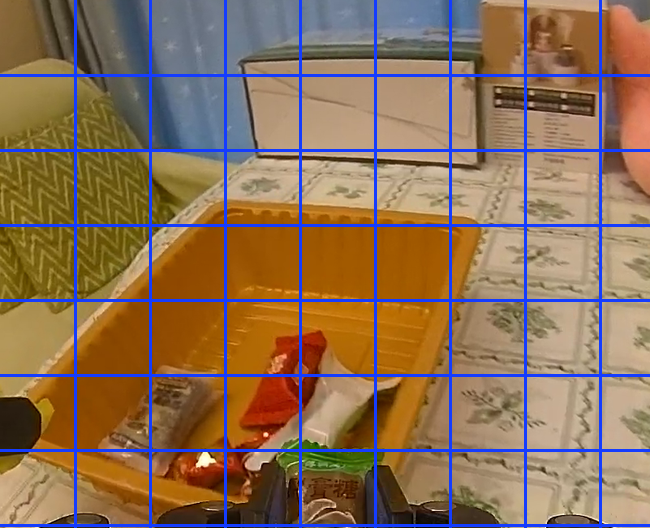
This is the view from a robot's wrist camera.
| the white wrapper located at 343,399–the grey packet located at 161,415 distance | 0.11 metres |
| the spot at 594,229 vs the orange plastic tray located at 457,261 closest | the orange plastic tray located at 457,261 |
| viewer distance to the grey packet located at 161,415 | 0.35 metres |
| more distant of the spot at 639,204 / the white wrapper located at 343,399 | the spot at 639,204 |
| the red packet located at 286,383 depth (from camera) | 0.35 metres |
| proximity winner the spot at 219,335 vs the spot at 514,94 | the spot at 219,335 |
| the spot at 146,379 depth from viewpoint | 0.38 metres |
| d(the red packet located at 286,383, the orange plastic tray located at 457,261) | 0.13 metres |
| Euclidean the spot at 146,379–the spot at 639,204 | 0.47 metres |
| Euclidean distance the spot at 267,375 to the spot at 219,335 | 0.10 metres |
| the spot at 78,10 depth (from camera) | 1.37 metres |
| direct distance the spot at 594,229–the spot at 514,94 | 0.18 metres |
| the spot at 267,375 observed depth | 0.36 metres |
